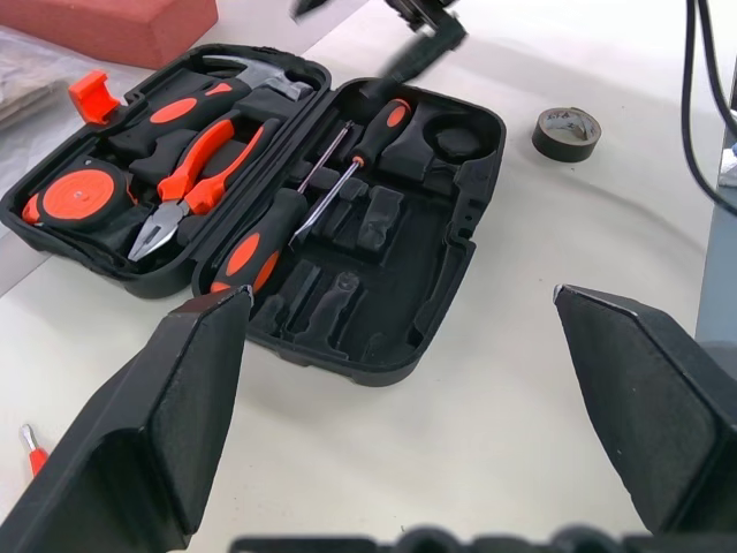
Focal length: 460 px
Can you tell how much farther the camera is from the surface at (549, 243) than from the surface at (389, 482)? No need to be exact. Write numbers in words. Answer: ninety-six millimetres
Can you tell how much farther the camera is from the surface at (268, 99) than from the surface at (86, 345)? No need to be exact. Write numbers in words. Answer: one hundred four millimetres
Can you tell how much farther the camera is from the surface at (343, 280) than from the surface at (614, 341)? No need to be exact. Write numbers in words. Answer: one hundred eighty-eight millimetres
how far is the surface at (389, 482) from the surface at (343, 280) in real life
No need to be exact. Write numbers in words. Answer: one hundred eleven millimetres
